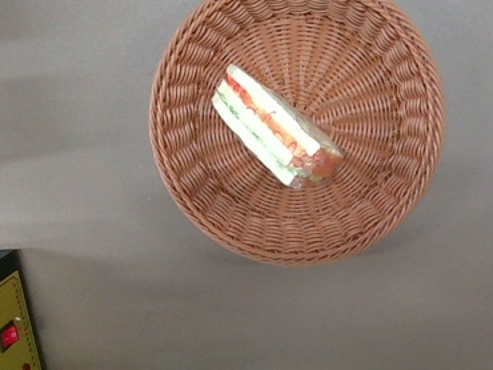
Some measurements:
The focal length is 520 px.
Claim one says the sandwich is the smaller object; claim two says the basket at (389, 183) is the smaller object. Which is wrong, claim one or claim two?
claim two
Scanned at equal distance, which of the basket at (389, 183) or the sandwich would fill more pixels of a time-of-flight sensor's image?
the basket
